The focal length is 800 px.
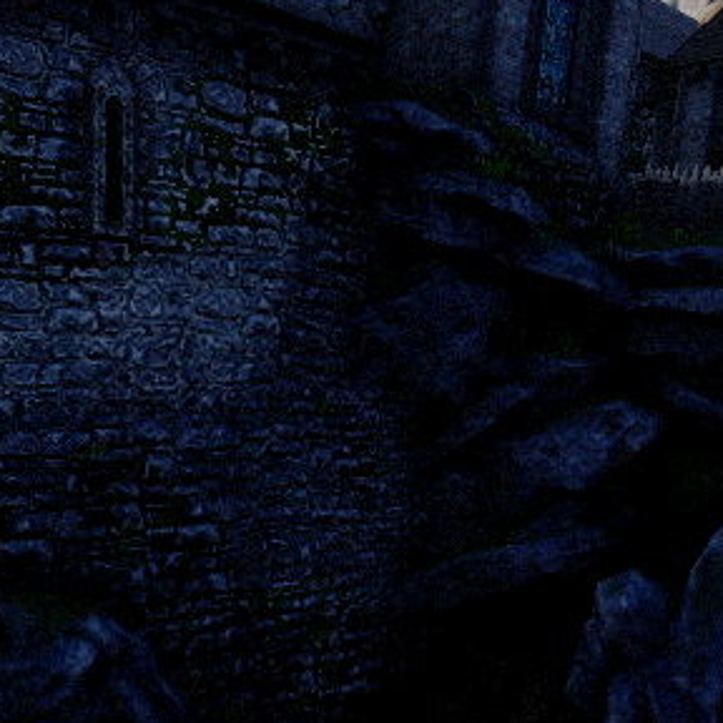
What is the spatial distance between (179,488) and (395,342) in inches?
214

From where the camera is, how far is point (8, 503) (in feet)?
43.9

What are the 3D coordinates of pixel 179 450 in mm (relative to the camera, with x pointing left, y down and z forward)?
(3264, 1717, 14890)

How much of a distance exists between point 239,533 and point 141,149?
7083 mm

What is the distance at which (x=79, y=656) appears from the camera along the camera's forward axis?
11843mm

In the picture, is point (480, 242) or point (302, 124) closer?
point (302, 124)

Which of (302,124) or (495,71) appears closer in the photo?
(302,124)

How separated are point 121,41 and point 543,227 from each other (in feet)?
31.0

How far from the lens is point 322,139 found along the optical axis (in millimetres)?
16564

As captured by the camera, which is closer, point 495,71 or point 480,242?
point 480,242

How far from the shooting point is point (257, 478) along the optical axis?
1590 cm

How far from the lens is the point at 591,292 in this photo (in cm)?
1794

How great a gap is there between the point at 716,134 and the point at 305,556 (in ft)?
64.2

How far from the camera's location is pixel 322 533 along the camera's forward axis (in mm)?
16630

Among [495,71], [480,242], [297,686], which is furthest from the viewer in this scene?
[495,71]

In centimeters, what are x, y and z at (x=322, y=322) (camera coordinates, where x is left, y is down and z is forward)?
(72, -68, 1673)

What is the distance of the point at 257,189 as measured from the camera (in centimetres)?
1585

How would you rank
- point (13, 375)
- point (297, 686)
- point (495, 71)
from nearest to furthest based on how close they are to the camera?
point (13, 375) < point (297, 686) < point (495, 71)

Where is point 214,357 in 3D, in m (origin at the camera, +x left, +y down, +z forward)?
(2.71, 0.04, 15.62)

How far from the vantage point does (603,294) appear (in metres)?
18.0

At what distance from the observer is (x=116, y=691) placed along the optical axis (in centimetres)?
1278

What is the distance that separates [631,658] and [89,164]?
12.3m

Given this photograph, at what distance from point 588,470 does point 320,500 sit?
5.70m
